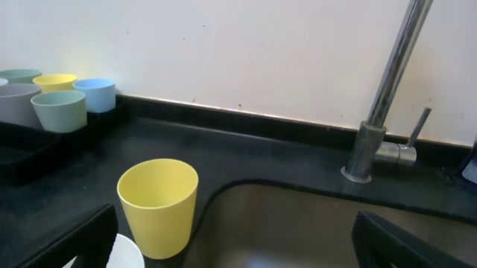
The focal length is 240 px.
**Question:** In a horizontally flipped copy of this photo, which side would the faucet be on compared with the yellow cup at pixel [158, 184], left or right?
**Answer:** left

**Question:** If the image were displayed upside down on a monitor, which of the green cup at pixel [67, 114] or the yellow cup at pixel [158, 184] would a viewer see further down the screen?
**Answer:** the green cup

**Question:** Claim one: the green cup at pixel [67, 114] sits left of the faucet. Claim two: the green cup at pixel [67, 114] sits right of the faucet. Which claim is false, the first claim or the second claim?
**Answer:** the second claim

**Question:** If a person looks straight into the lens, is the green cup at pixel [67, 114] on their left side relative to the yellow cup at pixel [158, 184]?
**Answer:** no

